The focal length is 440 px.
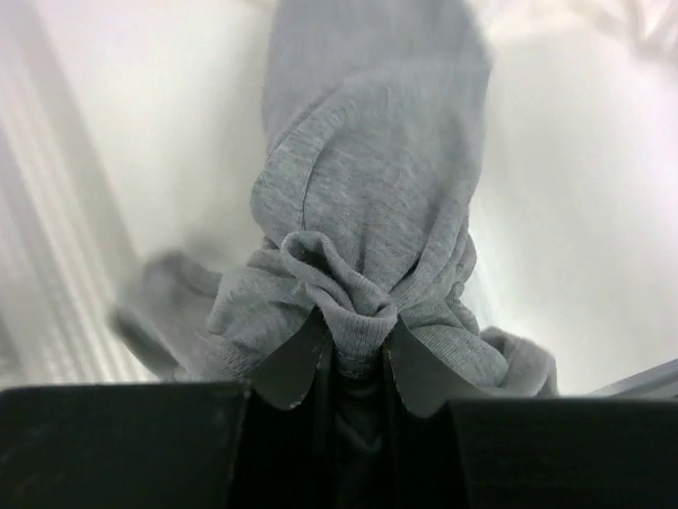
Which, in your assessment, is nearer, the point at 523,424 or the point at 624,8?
the point at 523,424

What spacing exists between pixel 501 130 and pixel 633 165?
105 mm

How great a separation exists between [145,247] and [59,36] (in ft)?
0.483

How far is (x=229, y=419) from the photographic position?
0.126 ft

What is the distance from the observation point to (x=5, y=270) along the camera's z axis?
0.286 m

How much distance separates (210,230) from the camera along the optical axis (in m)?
0.295

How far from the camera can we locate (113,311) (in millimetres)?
291

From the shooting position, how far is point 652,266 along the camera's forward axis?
0.318m

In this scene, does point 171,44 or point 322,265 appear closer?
point 322,265

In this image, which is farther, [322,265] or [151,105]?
[151,105]

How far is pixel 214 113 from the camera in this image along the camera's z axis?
295 mm

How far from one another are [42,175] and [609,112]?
0.395m

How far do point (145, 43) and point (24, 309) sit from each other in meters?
0.190

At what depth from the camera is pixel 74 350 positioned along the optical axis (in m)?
0.290

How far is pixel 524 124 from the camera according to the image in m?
0.310

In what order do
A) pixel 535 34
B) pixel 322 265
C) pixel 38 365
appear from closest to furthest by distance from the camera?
1. pixel 322 265
2. pixel 38 365
3. pixel 535 34

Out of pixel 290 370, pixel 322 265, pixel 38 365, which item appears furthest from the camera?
pixel 38 365

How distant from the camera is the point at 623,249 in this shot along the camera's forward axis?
31.6 cm

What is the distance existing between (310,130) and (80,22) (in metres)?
0.239

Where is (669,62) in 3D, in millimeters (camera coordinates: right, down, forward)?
(248, -144, 318)

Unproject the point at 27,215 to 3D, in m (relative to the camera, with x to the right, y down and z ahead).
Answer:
(-0.200, -0.025, 0.288)

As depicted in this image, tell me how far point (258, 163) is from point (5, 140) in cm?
16.1

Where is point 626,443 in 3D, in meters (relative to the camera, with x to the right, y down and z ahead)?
(0.020, 0.013, 0.030)
